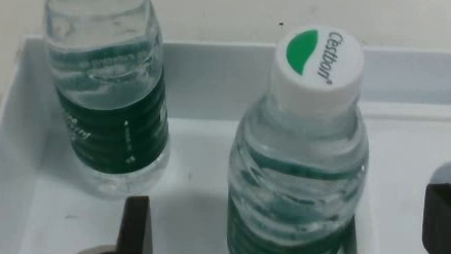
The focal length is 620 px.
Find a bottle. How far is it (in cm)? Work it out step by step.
Pixel: (102, 28)
Edges: (47, 53), (162, 41)
Apparent span = √((162 − 47)² + (53 − 41)²) = 116 px
True span ≈ 5.7 cm
Depth = focal length × true span / apparent span = 620 × 5.7 / 116 = 30.5 cm
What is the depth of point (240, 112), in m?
0.42
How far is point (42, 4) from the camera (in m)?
0.51
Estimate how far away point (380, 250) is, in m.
0.30
